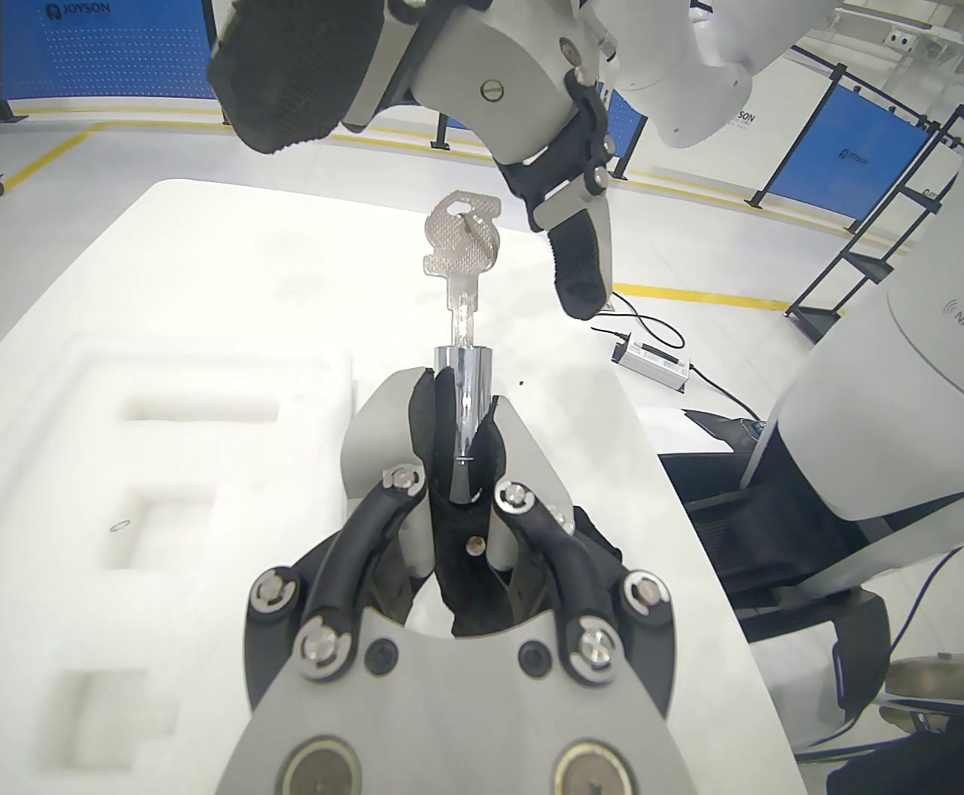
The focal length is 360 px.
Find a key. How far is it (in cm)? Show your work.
Position in the image: (463, 241)
Edge pixels: (424, 267), (488, 270)
Size in the image = sqrt((488 - 424)^2 + (270 - 267)^2) = 64 px
Real size ≈ 2.2 cm
Distance from the camera = focal length * real size / size in the image = 360 * 2.2 / 64 = 12.4 cm
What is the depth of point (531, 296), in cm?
48.9
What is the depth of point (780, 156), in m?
2.792
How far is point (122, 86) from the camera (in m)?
1.989
